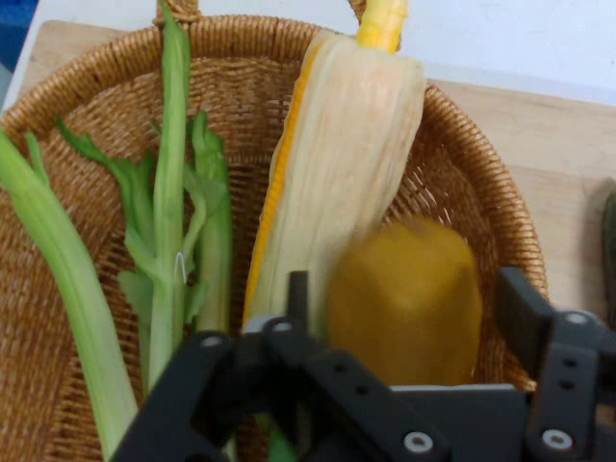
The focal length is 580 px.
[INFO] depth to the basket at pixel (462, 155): 25.9 cm.
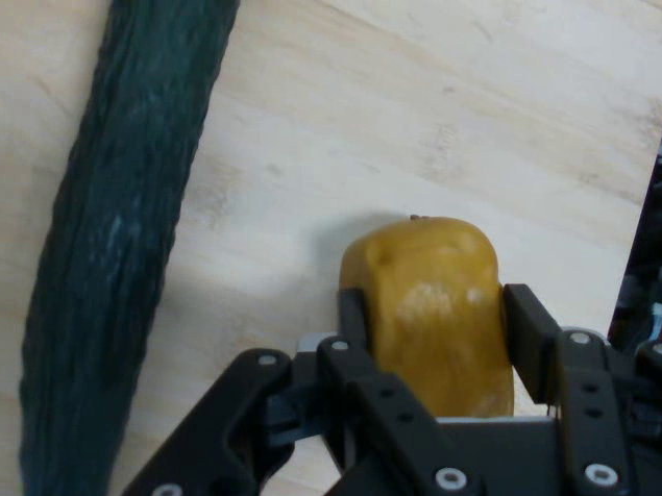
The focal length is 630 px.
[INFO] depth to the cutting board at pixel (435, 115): 23.5 cm.
